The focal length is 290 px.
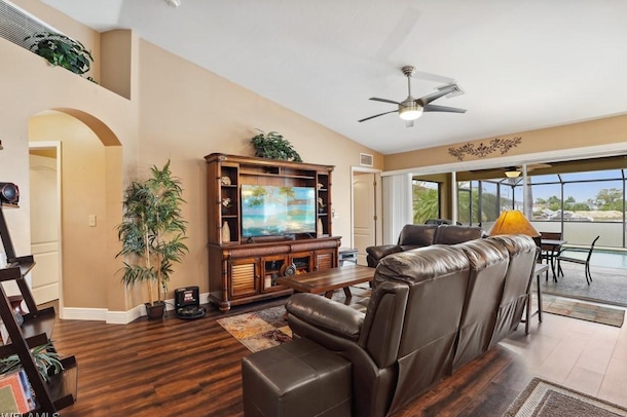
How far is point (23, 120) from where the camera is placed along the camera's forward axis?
2399 mm

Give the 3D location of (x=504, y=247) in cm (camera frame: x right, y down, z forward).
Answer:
(151, 31, 231)

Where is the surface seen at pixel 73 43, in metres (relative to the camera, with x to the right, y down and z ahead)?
(-2.31, -1.59, 2.90)

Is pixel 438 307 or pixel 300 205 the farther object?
pixel 300 205

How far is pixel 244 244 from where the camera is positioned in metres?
4.07

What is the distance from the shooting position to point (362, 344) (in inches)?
64.1

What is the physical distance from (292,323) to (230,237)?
8.49 feet

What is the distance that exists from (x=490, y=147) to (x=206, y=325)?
5.31 m

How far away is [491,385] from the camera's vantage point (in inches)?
85.2

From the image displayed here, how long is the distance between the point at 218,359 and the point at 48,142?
344 centimetres

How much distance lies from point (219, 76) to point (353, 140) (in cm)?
295

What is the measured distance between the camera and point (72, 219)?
12.2 ft

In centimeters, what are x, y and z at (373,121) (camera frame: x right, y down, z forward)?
(109, -156, 531)

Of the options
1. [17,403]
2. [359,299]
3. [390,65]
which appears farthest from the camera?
[359,299]

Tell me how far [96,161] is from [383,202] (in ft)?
17.9

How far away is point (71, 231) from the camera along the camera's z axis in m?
3.71

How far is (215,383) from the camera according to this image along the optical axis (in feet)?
7.42

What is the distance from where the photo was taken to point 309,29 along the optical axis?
321 centimetres

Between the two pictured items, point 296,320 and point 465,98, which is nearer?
point 296,320

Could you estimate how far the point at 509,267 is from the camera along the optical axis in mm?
2355

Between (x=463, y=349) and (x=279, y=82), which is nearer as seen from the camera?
(x=463, y=349)

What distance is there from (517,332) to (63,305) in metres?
5.31

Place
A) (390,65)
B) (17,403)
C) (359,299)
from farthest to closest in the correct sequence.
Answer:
1. (359,299)
2. (390,65)
3. (17,403)
